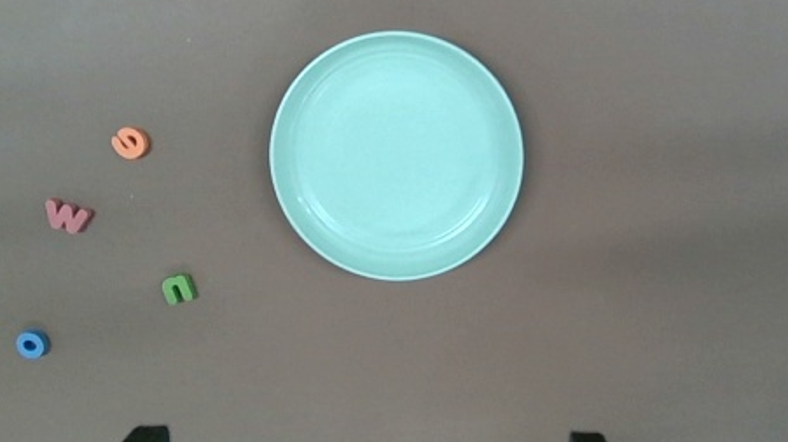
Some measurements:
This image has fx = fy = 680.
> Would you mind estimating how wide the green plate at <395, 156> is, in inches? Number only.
7.9
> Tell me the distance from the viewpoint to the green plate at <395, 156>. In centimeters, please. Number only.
54.7
